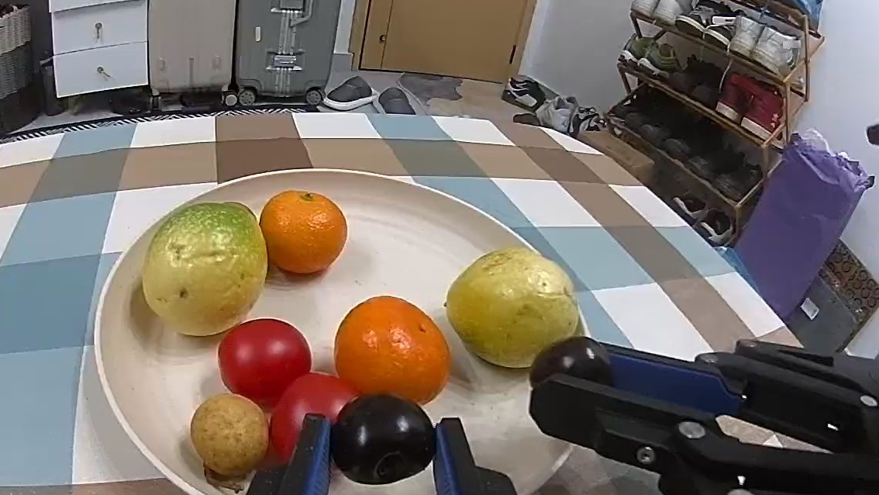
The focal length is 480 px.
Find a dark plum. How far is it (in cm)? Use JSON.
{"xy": [384, 439], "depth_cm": 11.3}
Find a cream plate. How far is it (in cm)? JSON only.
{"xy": [442, 240], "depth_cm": 24.6}
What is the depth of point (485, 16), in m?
1.824
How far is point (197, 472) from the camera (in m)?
0.125
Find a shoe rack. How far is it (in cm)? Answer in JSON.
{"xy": [714, 46], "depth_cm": 93.8}
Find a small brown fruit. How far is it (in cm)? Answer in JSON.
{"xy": [229, 435], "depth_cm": 12.6}
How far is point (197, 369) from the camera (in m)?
0.165
